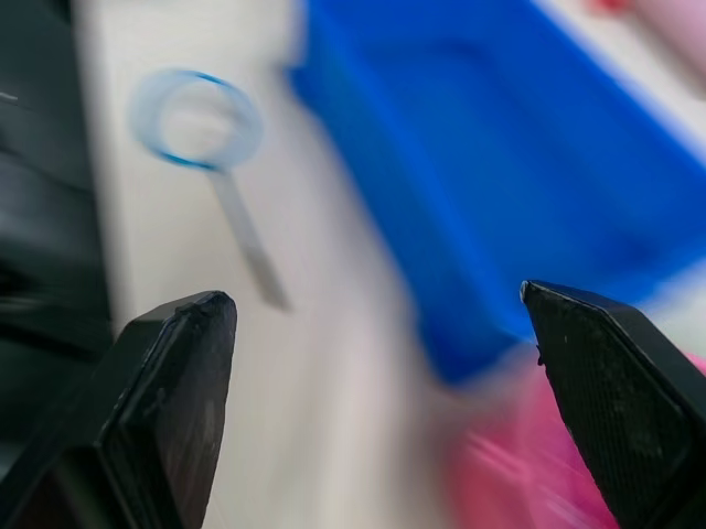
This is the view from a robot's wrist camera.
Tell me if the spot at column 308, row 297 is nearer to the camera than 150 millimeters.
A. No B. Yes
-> A
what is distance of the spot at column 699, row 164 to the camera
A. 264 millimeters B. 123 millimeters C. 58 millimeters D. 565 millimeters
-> A
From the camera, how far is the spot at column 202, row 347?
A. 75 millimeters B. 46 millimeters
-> A
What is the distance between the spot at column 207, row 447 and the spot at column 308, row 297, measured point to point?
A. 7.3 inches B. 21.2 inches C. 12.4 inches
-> A
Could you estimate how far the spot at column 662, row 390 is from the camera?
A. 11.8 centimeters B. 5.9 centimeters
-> B
